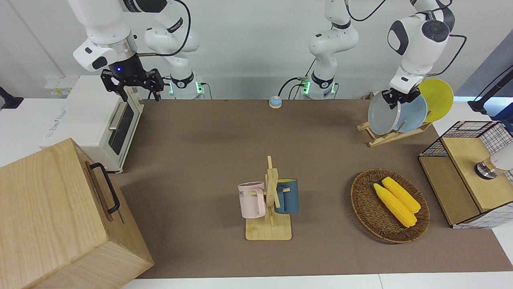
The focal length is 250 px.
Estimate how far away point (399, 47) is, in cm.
73.8
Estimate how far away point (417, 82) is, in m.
0.76
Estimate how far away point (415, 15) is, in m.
0.72
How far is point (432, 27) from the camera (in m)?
0.65
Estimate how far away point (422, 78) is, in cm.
76.2
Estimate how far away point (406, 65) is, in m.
0.75
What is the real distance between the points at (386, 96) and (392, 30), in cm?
22.8
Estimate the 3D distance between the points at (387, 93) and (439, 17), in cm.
26.0
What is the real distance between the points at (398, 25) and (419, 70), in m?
0.15
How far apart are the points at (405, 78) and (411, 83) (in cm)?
2.5
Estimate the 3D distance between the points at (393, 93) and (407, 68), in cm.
13.7
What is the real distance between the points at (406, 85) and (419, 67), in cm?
5.8
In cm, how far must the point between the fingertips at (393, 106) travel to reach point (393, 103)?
4.8
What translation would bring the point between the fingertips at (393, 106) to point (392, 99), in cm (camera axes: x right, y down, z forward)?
-2.5, -2.2, -4.2
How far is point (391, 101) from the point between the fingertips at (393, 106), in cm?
5.6
